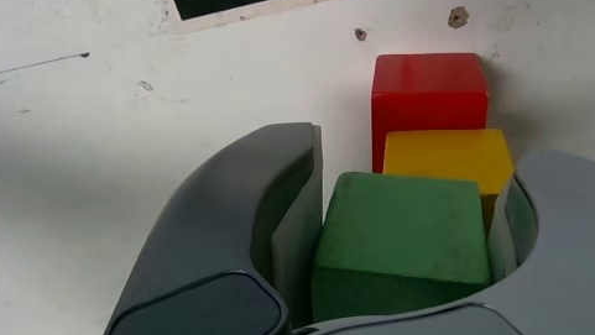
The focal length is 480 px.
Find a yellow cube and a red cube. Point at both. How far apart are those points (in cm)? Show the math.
Yellow cube: pixel (473, 155), depth ≈ 15.8 cm
Red cube: pixel (434, 90), depth ≈ 16.7 cm
Gap across the image ≈ 2.5 cm
Depth gap = 16.7 - 15.8 = 0.9 cm
Distance = sqrt(gap across the image^2 + depth gap^2) = sqrt(2.5^2 + 0.9^2) = 2.7 cm
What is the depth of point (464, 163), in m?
0.15
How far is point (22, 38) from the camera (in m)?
0.22
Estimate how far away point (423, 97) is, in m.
0.17
